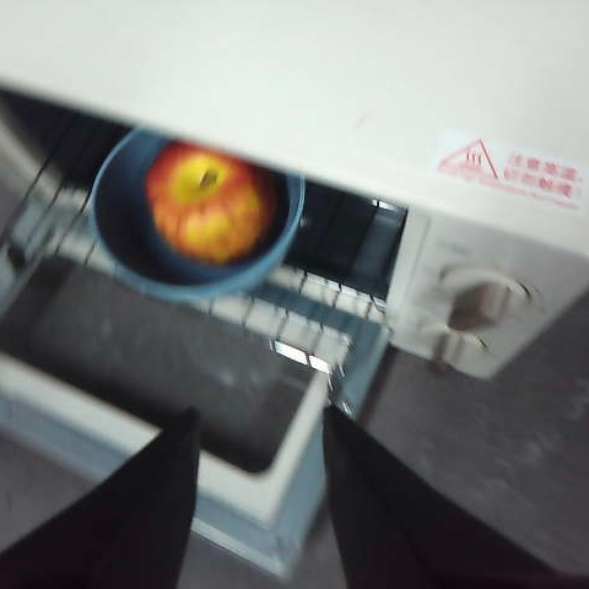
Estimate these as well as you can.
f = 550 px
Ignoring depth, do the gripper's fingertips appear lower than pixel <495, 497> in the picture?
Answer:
No.
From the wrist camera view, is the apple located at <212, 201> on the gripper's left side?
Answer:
Yes.
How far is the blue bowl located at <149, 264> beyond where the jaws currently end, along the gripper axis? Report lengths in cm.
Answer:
19.3cm.
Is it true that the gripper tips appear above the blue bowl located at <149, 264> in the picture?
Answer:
No.
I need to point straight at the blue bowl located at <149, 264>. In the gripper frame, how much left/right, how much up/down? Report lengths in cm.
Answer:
Left 6.2cm, then down 2.6cm.
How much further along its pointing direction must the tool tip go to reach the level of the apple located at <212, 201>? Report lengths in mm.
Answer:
172mm.
